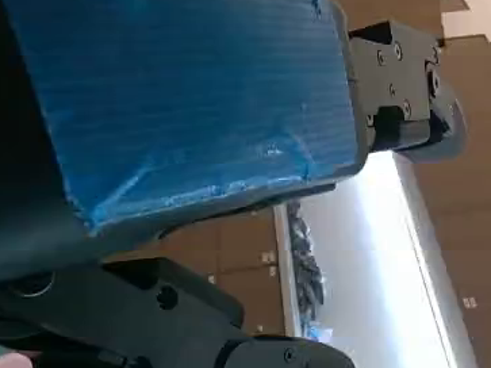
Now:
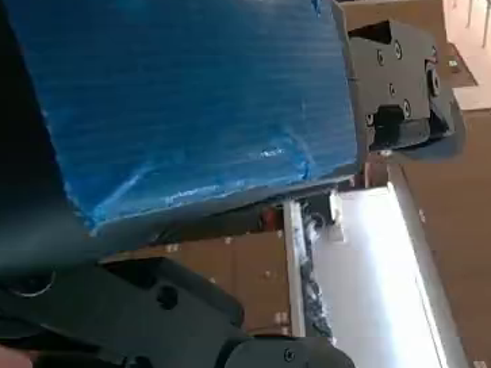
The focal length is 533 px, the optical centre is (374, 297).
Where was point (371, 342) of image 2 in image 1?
[360, 281]
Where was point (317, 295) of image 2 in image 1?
[304, 234]
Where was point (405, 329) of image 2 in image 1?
[394, 267]
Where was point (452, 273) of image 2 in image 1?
[441, 210]
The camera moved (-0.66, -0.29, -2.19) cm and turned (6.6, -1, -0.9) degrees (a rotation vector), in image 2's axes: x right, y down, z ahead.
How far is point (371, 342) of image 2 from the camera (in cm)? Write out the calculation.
Match in image 1: (360, 281)
Lens distortion: small
Corrected for the turn = (360, 281) rotated by (-6.6, 1, 0.9) degrees = (369, 342)
Disparity in x = 369 − 371 = -2 px, too small to triangulate
Estimated depth ≈ 236.3 cm
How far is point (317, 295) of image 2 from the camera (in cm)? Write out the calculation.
Match in image 1: (304, 234)
Lens distortion: small
Corrected for the turn = (304, 234) rotated by (-6.6, 1, 0.9) degrees = (314, 295)
Disparity in x = 314 − 317 = -3 px, too small to triangulate
Estimated depth ≈ 257.1 cm
